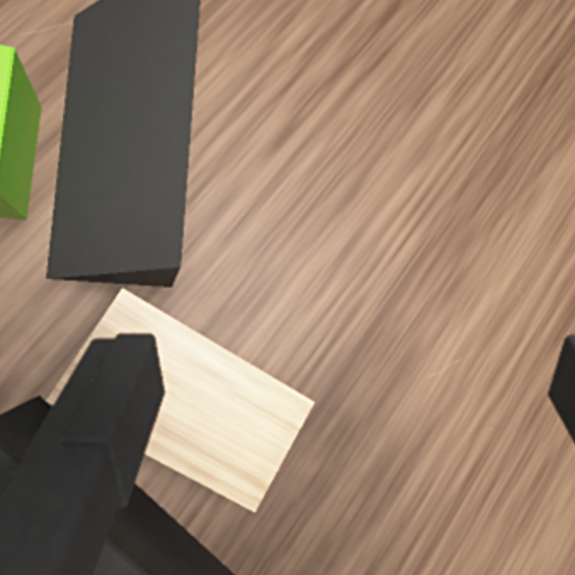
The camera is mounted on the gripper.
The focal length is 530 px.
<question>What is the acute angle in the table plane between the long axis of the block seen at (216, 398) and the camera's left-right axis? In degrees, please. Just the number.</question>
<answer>31</answer>
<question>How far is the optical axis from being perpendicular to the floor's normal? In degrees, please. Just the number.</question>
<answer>75</answer>
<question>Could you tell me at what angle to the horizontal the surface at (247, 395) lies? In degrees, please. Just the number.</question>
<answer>0</answer>
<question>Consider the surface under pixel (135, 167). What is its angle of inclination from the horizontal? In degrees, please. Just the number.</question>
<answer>54</answer>
